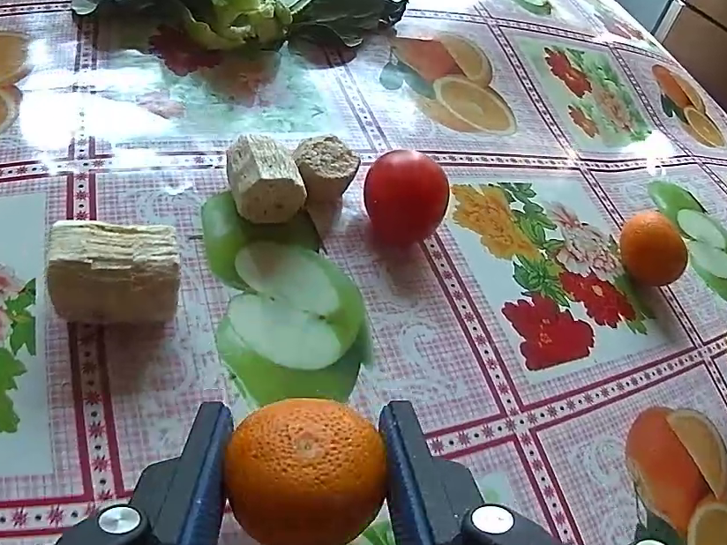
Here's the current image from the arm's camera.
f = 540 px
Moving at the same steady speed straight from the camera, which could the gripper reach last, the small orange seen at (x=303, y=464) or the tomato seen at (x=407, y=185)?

The tomato

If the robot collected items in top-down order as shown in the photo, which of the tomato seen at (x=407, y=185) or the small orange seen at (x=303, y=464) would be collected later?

The small orange

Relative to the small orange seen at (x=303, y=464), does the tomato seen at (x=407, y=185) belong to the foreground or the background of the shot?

The background

